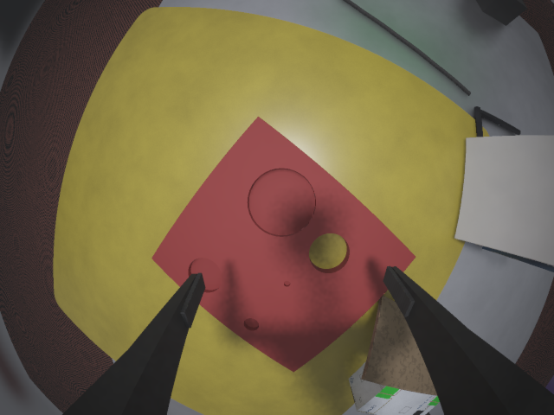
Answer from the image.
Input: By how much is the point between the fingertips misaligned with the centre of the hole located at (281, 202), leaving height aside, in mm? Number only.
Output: 39
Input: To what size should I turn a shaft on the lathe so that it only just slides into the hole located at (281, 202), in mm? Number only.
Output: 49
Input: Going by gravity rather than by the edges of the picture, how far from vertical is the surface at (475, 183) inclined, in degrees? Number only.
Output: 24
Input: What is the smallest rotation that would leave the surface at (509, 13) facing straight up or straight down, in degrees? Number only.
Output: 90
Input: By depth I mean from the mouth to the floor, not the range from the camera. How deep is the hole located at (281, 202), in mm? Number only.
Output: 6
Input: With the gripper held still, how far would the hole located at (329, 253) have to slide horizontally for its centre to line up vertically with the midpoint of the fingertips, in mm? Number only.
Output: 24
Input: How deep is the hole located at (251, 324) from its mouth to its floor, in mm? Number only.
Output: 5
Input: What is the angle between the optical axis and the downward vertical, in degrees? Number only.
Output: 6
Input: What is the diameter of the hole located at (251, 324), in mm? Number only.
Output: 13
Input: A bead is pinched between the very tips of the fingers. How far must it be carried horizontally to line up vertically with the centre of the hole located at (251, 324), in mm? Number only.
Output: 71
